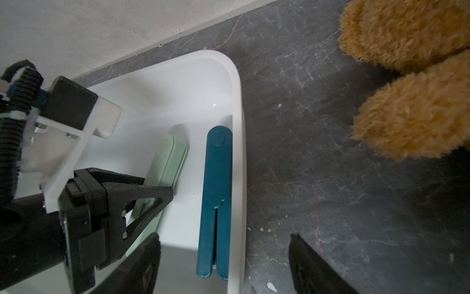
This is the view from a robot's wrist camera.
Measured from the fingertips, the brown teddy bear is 7.4 inches away.
